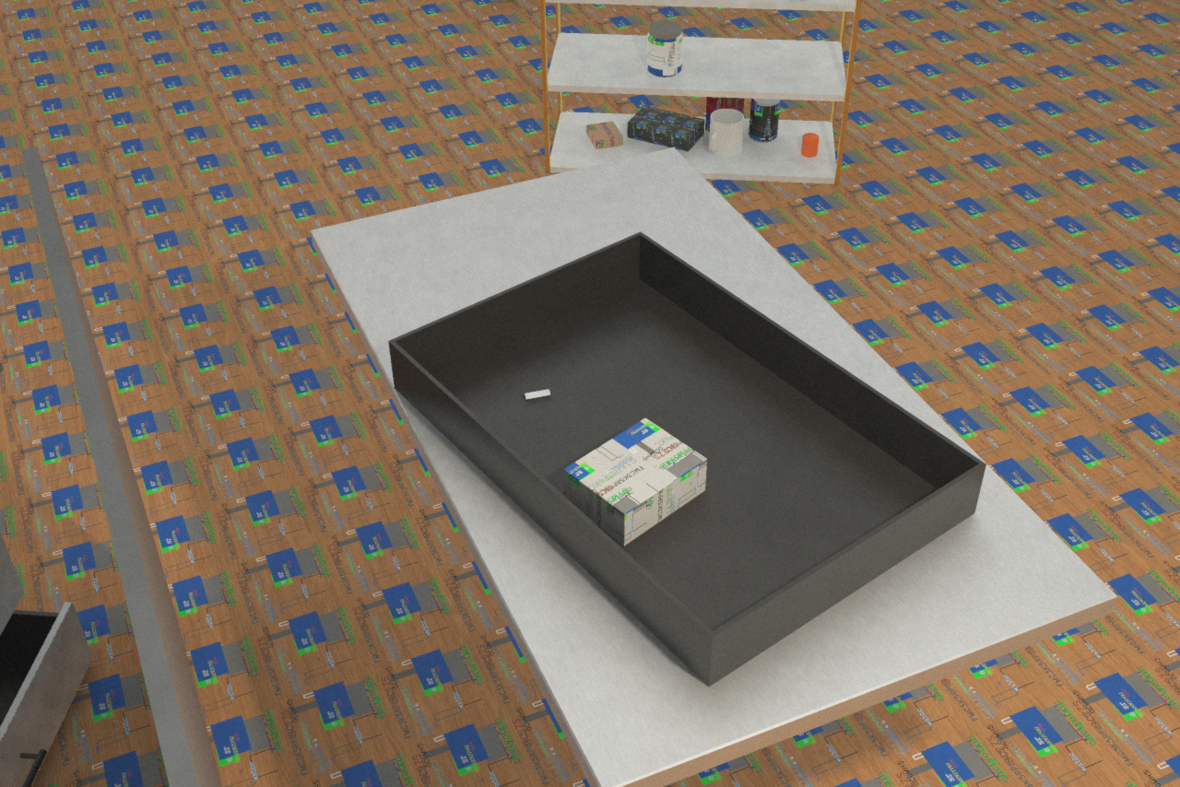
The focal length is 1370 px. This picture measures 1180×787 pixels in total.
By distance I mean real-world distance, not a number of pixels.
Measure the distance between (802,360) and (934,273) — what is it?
1530 millimetres

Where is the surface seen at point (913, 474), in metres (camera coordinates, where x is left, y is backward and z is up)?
(-0.376, -1.596, -0.094)

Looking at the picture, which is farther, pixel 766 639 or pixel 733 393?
pixel 733 393

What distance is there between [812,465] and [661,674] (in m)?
0.359

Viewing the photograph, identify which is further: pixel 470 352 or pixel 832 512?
pixel 470 352

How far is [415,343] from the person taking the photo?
67.22 inches

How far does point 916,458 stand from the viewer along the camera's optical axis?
1584 millimetres

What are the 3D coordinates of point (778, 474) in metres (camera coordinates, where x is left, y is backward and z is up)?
(-0.220, -1.598, -0.094)

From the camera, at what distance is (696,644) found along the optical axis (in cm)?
134.7

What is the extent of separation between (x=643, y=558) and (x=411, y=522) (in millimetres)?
1076

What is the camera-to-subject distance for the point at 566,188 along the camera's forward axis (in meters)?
2.106

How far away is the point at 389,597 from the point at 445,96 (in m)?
1.856

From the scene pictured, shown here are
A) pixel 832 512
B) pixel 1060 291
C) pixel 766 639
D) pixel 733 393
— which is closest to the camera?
pixel 766 639

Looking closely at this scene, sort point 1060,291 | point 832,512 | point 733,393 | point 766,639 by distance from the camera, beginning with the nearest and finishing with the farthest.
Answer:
1. point 766,639
2. point 832,512
3. point 733,393
4. point 1060,291

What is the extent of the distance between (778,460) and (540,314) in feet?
1.311

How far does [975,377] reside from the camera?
9.226ft

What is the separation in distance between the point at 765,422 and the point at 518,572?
1.247ft

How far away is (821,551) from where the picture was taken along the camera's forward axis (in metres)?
1.501

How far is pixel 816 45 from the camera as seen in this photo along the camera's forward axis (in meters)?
3.469

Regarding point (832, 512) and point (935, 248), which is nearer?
point (832, 512)

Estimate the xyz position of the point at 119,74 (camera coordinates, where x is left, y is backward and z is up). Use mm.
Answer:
(1346, -3918, 914)

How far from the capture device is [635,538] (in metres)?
1.519

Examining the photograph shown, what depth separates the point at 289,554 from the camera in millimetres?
2440
